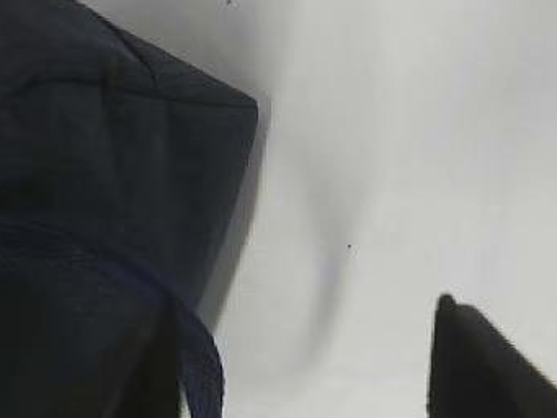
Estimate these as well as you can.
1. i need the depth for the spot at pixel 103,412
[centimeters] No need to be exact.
Around 9 centimeters.
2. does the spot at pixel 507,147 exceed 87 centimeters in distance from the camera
no
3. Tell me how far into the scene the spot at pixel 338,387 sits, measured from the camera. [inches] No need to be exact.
The camera is 15 inches from the spot at pixel 338,387.
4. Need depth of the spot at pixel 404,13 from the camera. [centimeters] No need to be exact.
37 centimeters or so.
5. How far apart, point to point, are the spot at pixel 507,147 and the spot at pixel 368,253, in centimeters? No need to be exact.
Estimated: 8 centimeters.
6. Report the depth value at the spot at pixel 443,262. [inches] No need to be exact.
The spot at pixel 443,262 sits about 14 inches away.
